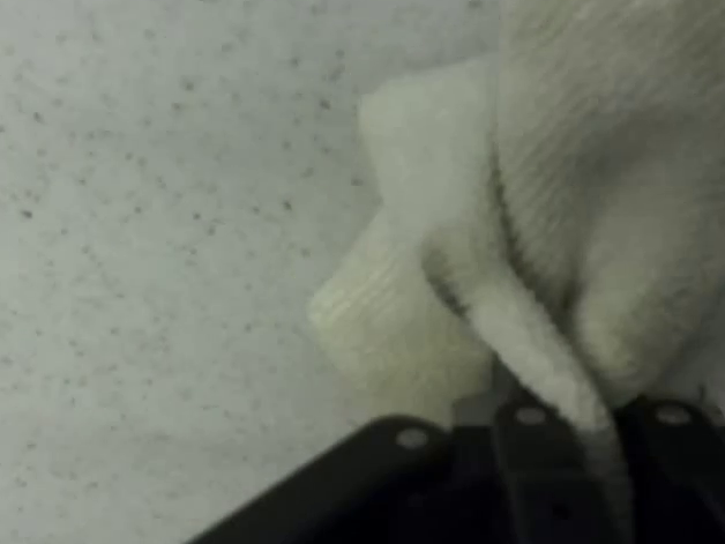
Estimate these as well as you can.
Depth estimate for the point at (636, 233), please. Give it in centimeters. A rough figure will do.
roughly 13 cm

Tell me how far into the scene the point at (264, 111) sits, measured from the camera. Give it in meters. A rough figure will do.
roughly 0.17 m

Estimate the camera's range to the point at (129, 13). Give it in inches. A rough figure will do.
roughly 6 in

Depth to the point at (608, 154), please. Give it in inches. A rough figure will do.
roughly 5 in

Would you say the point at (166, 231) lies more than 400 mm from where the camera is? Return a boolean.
false

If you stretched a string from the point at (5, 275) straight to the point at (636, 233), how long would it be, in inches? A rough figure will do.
roughly 5 in

